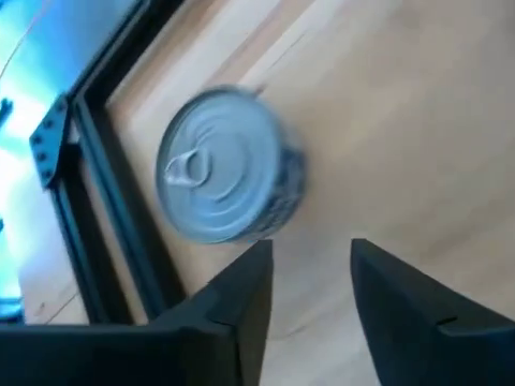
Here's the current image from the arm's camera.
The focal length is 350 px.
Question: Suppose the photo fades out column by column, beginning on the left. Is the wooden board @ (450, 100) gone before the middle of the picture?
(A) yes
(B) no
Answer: B

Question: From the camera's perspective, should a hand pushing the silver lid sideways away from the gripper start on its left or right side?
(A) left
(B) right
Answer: B

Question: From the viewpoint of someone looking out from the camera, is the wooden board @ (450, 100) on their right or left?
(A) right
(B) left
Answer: A

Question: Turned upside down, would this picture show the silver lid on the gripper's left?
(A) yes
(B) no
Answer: B

